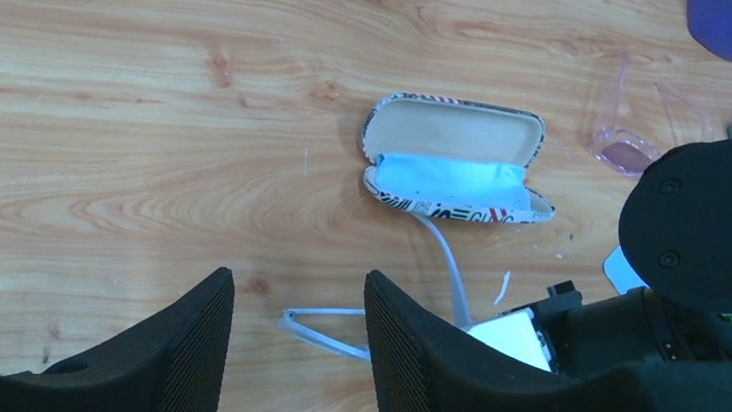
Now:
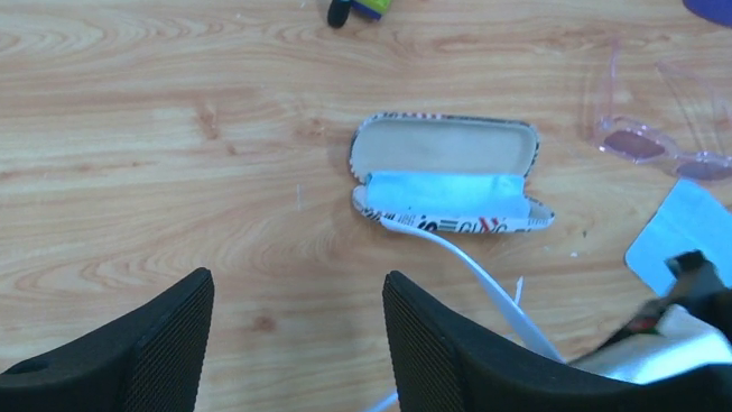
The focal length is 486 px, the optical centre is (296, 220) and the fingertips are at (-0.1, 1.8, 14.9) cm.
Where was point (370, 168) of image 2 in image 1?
[382, 149]
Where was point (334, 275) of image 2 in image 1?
[331, 246]
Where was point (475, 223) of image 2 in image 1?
[486, 214]
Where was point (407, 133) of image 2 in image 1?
[423, 115]
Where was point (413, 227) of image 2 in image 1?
[422, 208]
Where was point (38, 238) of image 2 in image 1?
[26, 164]
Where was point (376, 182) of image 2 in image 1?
[387, 164]
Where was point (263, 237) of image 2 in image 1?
[265, 197]
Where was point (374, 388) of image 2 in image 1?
[354, 363]
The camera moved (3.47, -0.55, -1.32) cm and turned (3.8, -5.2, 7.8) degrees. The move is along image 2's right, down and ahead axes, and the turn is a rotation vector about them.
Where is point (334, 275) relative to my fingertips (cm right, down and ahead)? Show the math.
Same point in image 1: (331, 246)
Lens distortion: small
Without the rotation = (331, 246) rotated by (-3.8, 5.2, -7.8) degrees = (381, 271)
Parallax in x = 381 - 334 = 47 px
Pixels from centre = 381 - 296 = 85 px
Depth = (focal length × move right - pixels from centre × move ahead) / parallax = (486 × 3.47 - 85 × (-1.32)) / 47 = (1686.42 - (-112.2)) / 47 = 1798.62 / 47 = 38.3 cm
Right of the camera = (x - centre x) × depth / focal length = (334 - 296) × 38.3 / 486 = 3.0 cm
Down from the camera = (y - centre y) × depth / focal length = (275 - 220) × 38.3 / 486 = 4.3 cm
Offset = (right, down, depth) - fingertips = (3.0, 4.3, 38.3) - (-0.1, 1.8, 14.9) = (3.1, 2.5, 23.4) cm
Between the fingers? no
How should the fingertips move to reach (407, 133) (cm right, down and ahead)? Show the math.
Same point in image 1: (423, 115)
Lens distortion: small
Without the rotation = (423, 115) rotated by (-3.8, 5.2, -7.8) degrees = (456, 126)
Parallax in x = 456 - 407 = 49 px
Pixels from centre = 456 - 296 = 160 px
Depth = (focal length × move right - pixels from centre × move ahead) / parallax = (486 × 3.47 - 160 × (-1.32)) / 49 = (1686.42 - (-211.2)) / 49 = 1897.62 / 49 = 38.7 cm
Right of the camera = (x - centre x) × depth / focal length = (407 - 296) × 38.7 / 486 = 8.8 cm
Down from the camera = (y - centre y) × depth / focal length = (133 - 220) × 38.7 / 486 = -6.9 cm
Offset = (right, down, depth) - fingertips = (8.8, -6.9, 38.7) - (-0.1, 1.8, 14.9) = (8.9, -8.7, 23.8) cm
Between the fingers? no
